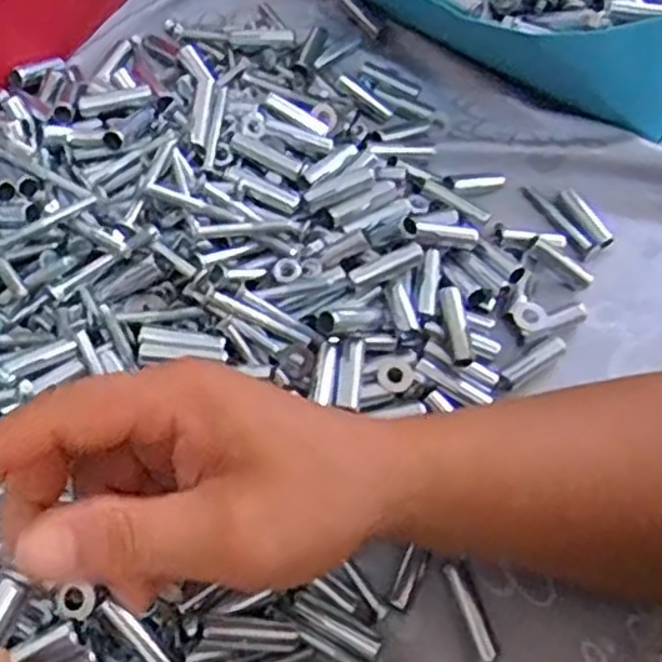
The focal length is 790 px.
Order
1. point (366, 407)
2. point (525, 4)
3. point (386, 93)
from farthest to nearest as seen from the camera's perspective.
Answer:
1. point (386, 93)
2. point (525, 4)
3. point (366, 407)

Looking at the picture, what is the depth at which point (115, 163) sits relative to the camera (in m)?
0.40

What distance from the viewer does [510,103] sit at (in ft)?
1.61

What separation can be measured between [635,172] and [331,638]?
0.31m

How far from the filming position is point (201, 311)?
37.6cm

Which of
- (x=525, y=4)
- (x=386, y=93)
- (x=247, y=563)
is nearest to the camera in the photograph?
(x=247, y=563)

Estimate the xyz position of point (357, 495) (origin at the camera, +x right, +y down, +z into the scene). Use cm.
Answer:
(0.8, 5.2, 26.7)

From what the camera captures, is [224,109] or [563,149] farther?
[563,149]

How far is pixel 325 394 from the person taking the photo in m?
0.38

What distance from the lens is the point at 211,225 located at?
37.9 cm

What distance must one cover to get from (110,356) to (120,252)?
0.153 ft

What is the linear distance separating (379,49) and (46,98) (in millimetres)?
221

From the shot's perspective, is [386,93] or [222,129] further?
[386,93]

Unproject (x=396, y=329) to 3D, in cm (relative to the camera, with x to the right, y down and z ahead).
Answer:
(3.2, -0.2, 40.2)

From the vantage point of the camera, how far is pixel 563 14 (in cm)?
43.0

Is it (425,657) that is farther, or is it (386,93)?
(386,93)

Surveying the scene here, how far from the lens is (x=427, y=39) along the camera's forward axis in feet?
1.65

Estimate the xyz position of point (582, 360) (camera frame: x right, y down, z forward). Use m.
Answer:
(0.133, 0.014, 0.439)

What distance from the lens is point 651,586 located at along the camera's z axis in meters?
0.35

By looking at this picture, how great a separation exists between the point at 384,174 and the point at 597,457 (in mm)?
188

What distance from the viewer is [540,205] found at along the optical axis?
0.46m

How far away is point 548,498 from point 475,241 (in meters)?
0.15

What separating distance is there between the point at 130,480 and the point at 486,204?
260mm
